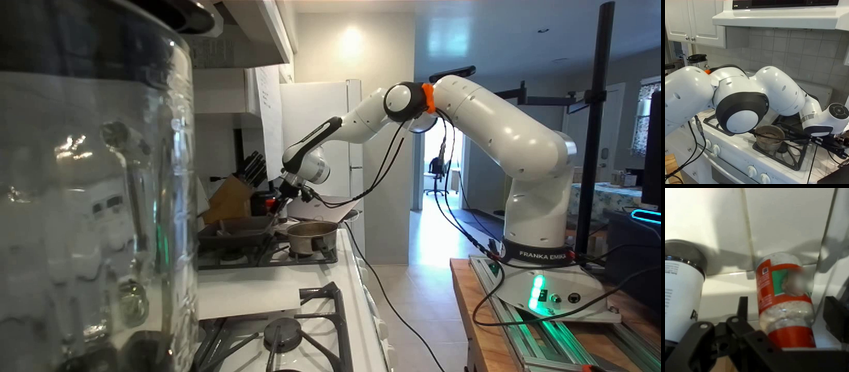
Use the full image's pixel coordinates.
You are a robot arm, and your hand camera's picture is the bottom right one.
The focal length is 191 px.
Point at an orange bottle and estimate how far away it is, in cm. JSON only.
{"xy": [783, 305], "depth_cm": 13.7}
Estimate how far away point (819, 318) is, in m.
0.292
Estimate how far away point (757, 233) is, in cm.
15.0
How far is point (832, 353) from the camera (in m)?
0.093
